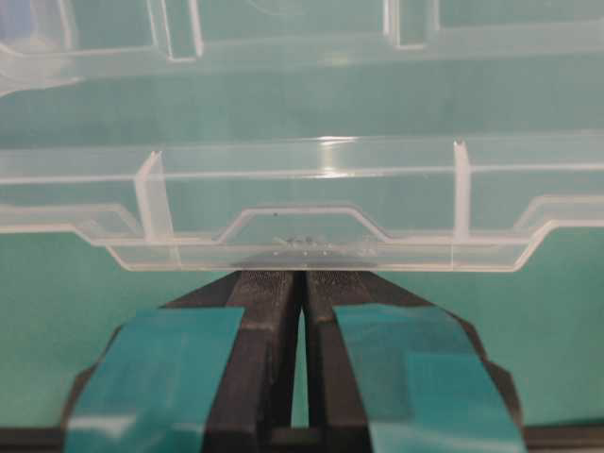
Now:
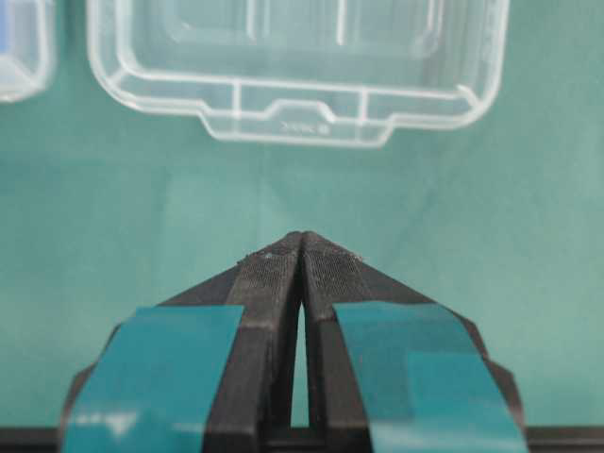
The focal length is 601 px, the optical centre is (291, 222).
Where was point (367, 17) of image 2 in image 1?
out of view
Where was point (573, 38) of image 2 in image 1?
out of view
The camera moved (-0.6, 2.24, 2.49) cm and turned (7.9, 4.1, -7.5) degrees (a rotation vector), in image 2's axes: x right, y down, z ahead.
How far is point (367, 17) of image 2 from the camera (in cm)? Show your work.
Match in image 1: out of view, so can't triangulate
Estimated depth ~ 29.8 cm
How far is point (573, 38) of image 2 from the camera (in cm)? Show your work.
Match in image 1: out of view, so can't triangulate
Estimated depth ~ 31.1 cm
